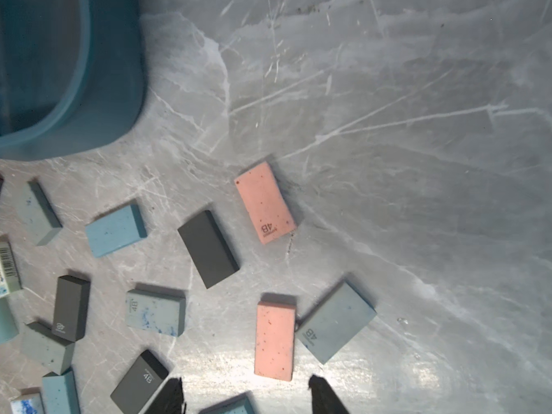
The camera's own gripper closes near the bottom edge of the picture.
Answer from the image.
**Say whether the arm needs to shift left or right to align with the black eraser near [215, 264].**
left

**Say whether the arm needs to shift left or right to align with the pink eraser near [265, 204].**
right

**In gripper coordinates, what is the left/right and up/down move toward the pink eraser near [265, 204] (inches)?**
0.4in right, 1.0in up

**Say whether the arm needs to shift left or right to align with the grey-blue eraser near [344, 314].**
right

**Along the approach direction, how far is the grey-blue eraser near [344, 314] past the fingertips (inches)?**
about 2.7in

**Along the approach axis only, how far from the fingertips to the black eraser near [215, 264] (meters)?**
about 0.096m

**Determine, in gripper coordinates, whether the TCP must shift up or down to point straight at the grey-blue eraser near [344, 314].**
down

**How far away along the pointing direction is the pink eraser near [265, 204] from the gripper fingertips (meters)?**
about 0.103m

